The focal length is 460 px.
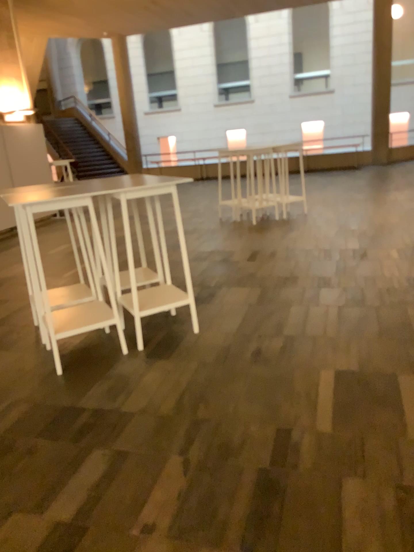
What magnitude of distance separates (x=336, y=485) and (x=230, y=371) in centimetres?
111

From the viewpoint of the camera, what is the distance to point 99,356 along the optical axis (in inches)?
128

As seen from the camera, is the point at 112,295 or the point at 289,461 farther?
the point at 112,295

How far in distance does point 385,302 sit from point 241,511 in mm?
2493

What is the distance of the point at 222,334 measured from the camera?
3465 millimetres

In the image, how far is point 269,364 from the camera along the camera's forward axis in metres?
2.95

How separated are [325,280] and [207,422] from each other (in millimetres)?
2426

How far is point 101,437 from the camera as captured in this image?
2.37 meters

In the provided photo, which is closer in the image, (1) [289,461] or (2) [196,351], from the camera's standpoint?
(1) [289,461]

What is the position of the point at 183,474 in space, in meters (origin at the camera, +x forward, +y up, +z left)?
(2.06, -0.93, 0.10)

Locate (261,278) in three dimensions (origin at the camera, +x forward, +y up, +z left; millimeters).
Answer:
(4664, -84, -562)

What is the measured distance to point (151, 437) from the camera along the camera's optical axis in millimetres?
2334

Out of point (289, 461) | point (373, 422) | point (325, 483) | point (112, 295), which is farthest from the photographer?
point (112, 295)

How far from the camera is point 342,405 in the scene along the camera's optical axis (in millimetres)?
2459

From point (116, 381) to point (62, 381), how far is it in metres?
0.37

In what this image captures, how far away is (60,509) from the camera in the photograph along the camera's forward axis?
192 centimetres

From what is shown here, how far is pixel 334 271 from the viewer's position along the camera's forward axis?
4.64 m

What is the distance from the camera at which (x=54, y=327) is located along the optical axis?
3.09 meters

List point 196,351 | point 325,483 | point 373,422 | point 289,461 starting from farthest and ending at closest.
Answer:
point 196,351 > point 373,422 > point 289,461 > point 325,483

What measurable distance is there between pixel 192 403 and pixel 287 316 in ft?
4.40

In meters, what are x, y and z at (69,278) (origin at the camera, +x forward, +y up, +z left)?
(4.40, -0.08, 1.33)

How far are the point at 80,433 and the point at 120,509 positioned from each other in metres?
0.63
